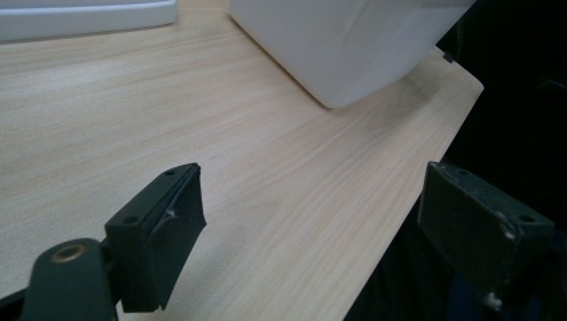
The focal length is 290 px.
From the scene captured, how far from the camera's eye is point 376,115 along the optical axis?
13.11 inches

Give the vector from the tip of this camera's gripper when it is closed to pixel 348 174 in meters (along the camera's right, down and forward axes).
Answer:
(0.046, 0.004, 0.138)

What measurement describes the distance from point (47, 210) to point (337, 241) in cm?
17.0

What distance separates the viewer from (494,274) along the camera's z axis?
2.73 inches

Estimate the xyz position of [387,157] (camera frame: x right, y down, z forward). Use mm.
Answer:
(104, -4, 292)

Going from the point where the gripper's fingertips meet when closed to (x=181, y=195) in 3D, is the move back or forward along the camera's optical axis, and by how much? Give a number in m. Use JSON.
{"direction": "back", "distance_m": 0.029}

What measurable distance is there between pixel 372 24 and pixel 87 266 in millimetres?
227

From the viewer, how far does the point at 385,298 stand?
26.3 cm

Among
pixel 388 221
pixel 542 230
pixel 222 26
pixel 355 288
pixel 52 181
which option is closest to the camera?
pixel 542 230

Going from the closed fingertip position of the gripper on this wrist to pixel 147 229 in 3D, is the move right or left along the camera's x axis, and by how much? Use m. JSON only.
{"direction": "left", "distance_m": 0.041}

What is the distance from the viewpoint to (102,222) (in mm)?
148

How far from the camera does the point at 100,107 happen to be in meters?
0.187

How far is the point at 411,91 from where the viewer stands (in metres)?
0.416

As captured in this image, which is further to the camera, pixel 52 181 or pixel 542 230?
pixel 52 181

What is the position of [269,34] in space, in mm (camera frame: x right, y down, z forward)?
(-14, -125, 286)

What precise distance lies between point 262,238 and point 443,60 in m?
0.570

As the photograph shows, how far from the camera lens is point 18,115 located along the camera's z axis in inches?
6.35

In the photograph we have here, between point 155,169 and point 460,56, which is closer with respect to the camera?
point 155,169

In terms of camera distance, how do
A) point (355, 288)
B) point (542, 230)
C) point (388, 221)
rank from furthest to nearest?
point (388, 221), point (355, 288), point (542, 230)

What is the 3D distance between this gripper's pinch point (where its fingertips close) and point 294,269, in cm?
8.8

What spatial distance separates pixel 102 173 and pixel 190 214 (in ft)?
0.334

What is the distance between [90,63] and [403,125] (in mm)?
315

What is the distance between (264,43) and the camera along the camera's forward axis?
11.66 inches

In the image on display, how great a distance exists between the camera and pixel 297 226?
19.8 cm

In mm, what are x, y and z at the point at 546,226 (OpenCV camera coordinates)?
(58, 15, 64)

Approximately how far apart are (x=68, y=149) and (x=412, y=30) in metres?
0.256
